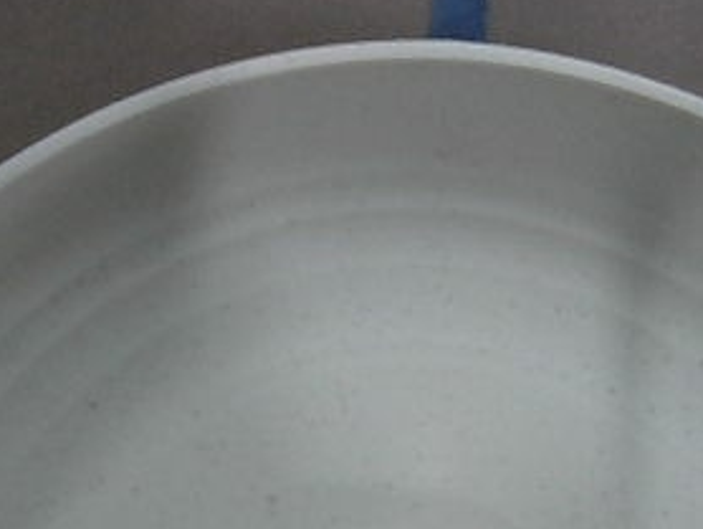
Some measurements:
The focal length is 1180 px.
What is the direct line distance between the spot at pixel (362, 393) and the spot at pixel (668, 21) in cm? Roughly is fine. Say it as you would aloud. Answer: eight centimetres
What's the range from the camera to the spot at pixel (668, 21) in cm? Roughly is fine. Say it as you would aloud. Answer: nineteen centimetres
For this image, determine the depth of the spot at pixel (666, 482). Give it in cm. Roughly is fine. Say it as you would aloud. Answer: eighteen centimetres
